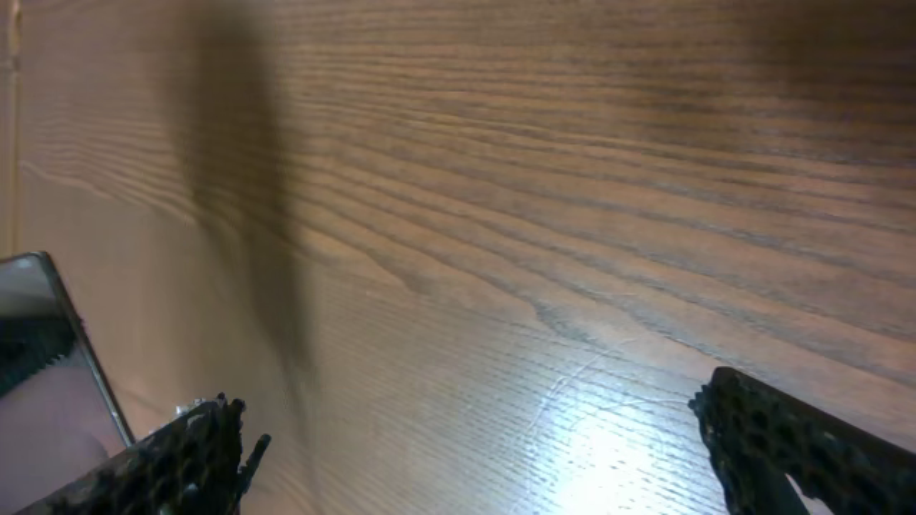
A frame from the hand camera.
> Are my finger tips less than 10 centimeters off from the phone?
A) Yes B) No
B
